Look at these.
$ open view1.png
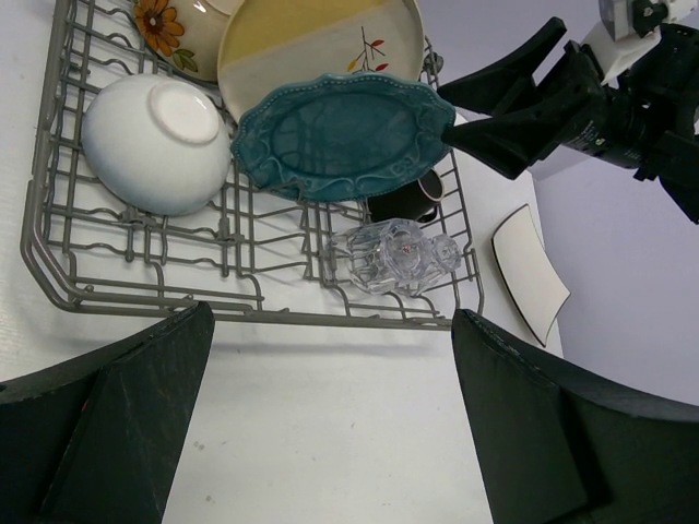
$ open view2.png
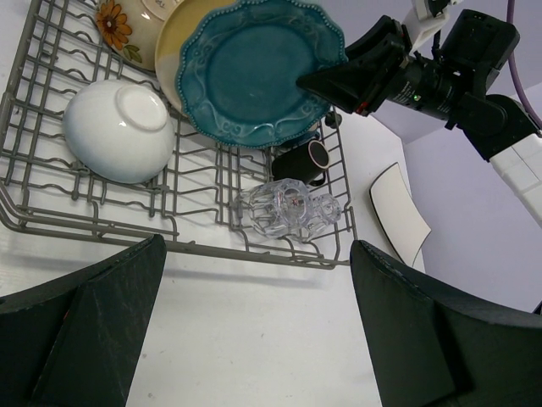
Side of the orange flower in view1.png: left.
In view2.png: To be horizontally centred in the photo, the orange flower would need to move right.
